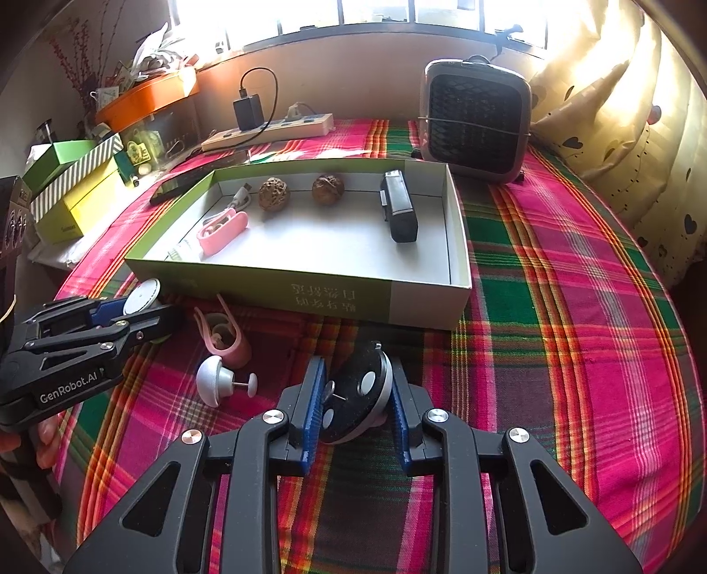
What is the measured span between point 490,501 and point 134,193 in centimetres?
63.2

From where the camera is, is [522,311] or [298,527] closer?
[298,527]

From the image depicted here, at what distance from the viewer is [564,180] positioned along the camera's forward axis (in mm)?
279

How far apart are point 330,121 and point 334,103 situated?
116 millimetres

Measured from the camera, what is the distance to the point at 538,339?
132mm

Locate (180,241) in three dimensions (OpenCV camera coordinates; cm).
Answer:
(-16.1, -5.1, 21.7)

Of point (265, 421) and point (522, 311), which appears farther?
point (522, 311)

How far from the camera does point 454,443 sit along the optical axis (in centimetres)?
6.4

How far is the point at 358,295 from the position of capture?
131 millimetres

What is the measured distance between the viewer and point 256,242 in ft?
0.674

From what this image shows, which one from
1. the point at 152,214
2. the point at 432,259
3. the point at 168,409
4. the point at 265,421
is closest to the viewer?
the point at 265,421

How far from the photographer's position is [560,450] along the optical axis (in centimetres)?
9.0

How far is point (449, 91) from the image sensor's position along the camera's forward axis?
19.5cm

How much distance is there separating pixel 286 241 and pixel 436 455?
178 mm

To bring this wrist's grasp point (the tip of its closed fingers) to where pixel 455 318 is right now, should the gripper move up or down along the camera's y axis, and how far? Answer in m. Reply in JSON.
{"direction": "up", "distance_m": 0.025}

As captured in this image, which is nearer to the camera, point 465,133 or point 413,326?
point 413,326

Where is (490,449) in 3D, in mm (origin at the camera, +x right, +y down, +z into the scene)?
(41, 46, 64)

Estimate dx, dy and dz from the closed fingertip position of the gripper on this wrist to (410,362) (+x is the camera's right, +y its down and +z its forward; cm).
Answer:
(2.9, -0.3, 0.4)

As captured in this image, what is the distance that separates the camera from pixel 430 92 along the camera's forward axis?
0.206 meters

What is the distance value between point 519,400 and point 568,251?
156mm

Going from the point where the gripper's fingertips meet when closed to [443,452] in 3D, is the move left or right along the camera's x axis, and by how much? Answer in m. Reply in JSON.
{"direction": "right", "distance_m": 0.024}

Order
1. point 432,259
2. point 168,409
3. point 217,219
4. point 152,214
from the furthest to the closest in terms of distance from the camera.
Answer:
point 152,214, point 217,219, point 432,259, point 168,409

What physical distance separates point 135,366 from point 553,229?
36.0cm

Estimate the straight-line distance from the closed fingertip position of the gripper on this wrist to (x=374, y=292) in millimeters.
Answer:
39

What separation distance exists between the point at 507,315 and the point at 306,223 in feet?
0.540

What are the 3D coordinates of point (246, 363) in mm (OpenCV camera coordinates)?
(-57, 36, 136)

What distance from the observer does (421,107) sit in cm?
23.4
